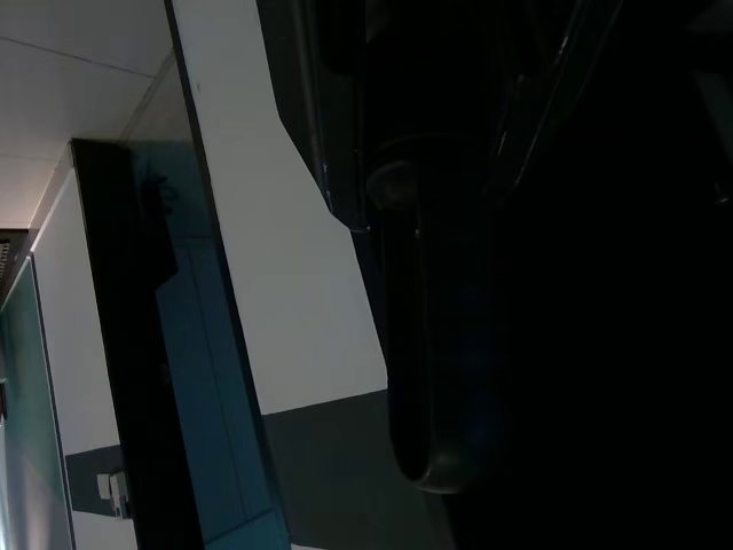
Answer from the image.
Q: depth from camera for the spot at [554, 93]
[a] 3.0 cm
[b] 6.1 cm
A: [b] 6.1 cm
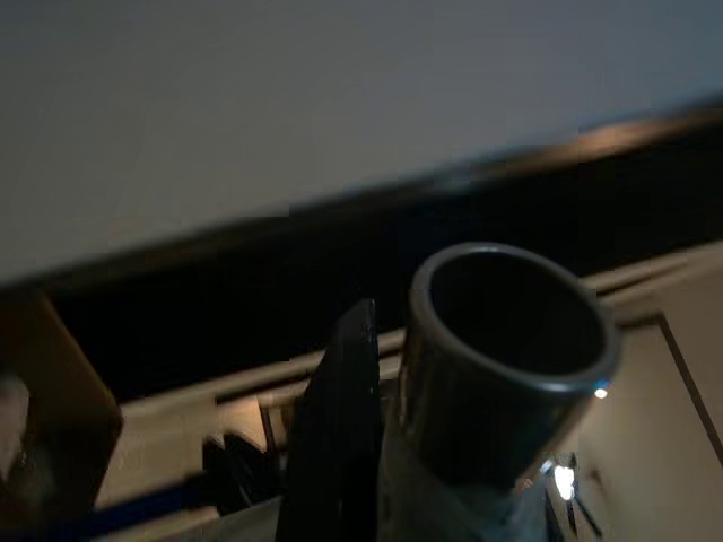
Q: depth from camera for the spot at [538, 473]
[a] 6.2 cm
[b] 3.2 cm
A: [a] 6.2 cm
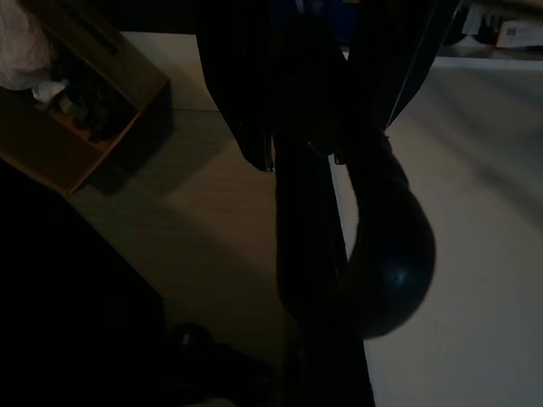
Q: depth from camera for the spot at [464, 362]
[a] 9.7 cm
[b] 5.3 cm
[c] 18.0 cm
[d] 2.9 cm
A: [c] 18.0 cm
